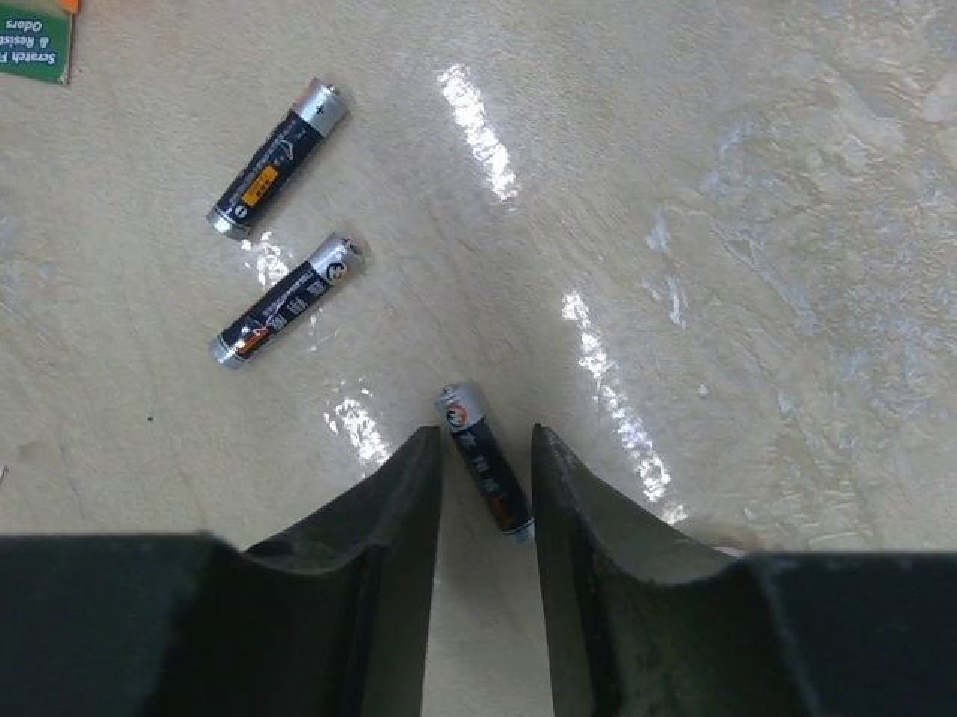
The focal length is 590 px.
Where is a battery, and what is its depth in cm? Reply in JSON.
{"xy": [314, 115], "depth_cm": 13.4}
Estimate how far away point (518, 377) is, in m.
0.15
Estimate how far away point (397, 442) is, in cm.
15.3
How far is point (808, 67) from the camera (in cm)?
13.9
